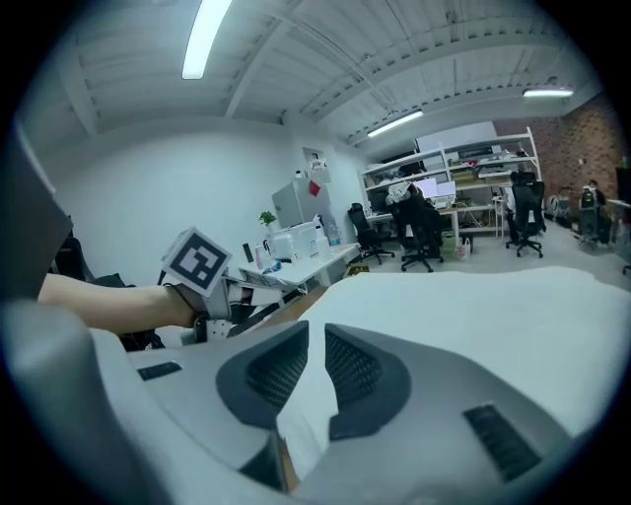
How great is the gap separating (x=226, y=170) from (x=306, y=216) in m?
1.125

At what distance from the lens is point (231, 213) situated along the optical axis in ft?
5.029

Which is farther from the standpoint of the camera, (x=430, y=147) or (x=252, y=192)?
(x=430, y=147)

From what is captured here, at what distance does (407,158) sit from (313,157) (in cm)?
205.7

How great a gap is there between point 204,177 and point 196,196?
9.78 inches

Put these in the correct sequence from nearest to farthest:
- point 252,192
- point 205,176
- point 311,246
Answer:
point 311,246
point 205,176
point 252,192

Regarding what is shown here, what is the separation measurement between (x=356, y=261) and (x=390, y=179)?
7.522ft

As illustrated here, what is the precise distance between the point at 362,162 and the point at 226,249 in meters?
3.969

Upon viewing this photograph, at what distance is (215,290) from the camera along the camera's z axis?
0.531 feet

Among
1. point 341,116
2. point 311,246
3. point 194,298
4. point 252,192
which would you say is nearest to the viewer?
point 194,298

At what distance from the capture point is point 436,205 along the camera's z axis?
2.001 meters

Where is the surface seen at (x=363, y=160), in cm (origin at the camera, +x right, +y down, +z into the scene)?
(130.4, -256.7, 373.4)

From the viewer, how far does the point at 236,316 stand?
210 millimetres

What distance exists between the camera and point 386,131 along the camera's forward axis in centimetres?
290.4

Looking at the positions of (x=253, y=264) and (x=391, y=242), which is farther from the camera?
(x=391, y=242)

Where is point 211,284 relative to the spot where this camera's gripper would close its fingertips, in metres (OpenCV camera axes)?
(-0.120, -0.012, 0.047)

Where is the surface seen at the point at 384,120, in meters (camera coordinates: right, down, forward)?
(1.507, -2.937, 2.545)

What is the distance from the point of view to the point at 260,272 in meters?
1.043

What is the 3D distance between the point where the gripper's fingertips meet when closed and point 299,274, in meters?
0.725

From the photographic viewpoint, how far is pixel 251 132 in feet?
5.377

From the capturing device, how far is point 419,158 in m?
2.523

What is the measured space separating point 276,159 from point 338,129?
6.547 feet

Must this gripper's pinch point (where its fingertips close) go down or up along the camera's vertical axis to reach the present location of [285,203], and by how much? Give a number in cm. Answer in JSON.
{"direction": "up", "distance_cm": 60.8}

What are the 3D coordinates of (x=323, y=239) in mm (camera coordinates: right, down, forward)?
(40, -71, 909)

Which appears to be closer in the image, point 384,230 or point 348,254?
point 348,254

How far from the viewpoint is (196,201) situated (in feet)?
4.176

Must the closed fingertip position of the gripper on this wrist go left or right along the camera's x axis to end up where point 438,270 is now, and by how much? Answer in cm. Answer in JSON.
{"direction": "right", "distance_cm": 162.1}
